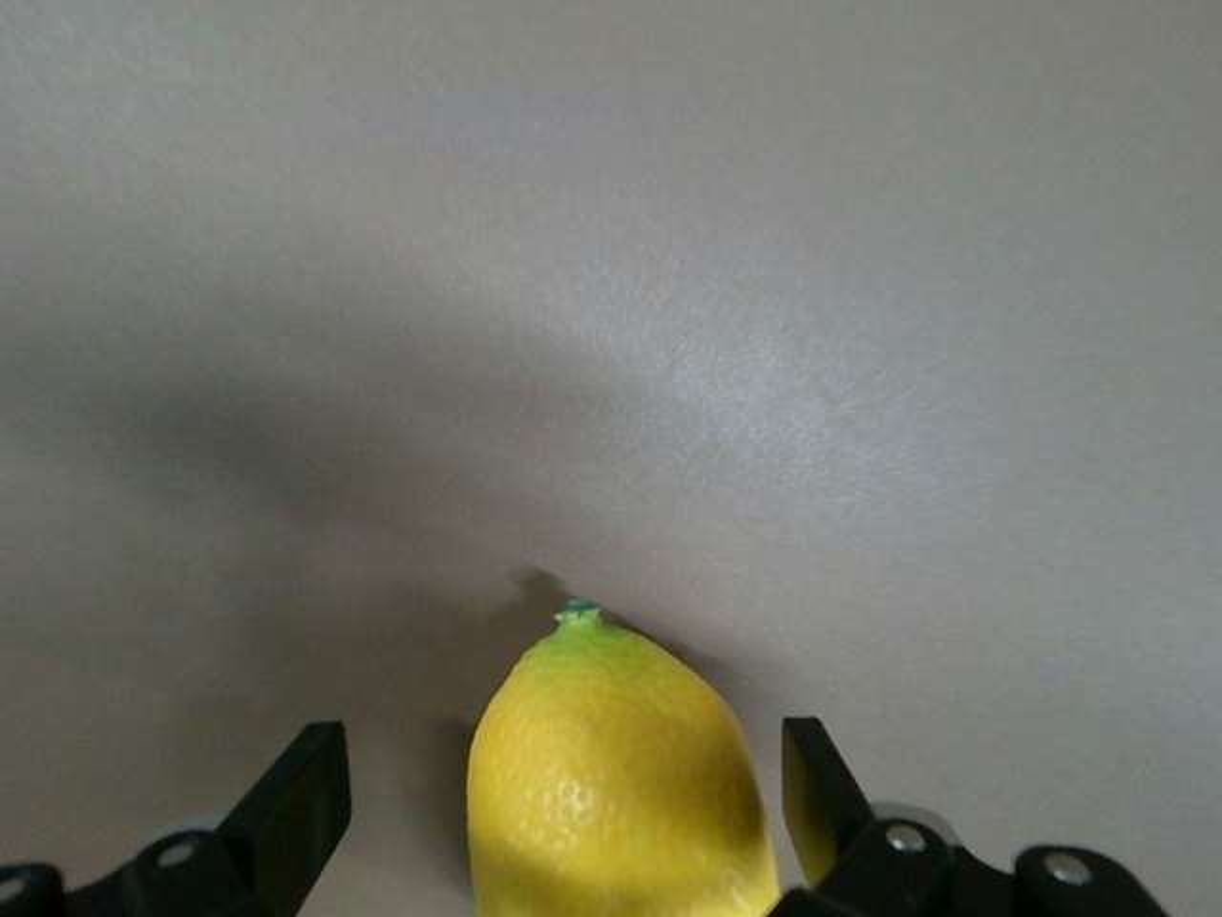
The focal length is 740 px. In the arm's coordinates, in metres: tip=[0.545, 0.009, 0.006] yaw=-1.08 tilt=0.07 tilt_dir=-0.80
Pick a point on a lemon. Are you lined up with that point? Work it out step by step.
Lemon: at (613, 801)
Going straight down, the gripper lands at: (567, 730)
Error right in the picture ≈ 0.008 m
Error up in the picture ≈ 0.006 m (as if seen from straight overhead; perspective puts the point's pixel below the landing spot)
Picture right, in the arm's axes = (cos(yaw), sin(yaw)) = (cos(-1.08), sin(-1.08)) = (0.471, -0.882)
Picture up, in the arm's axes = (-sin(yaw), cos(yaw)) = (0.882, 0.471)
Move = error right × picture right + error up × picture up = 0.008 × (0.471, -0.882) + 0.006 × (0.882, 0.471) = (0.009, -0.004) m
New position = tip + move = (0.545, 0.009) + (0.009, -0.004) = (0.554, 0.005) m
Distance to move = √(0.009² + (-0.004)²) = 0.010 m
Lined up (within 0.02 m)? 0.010 < 0.02, so yes
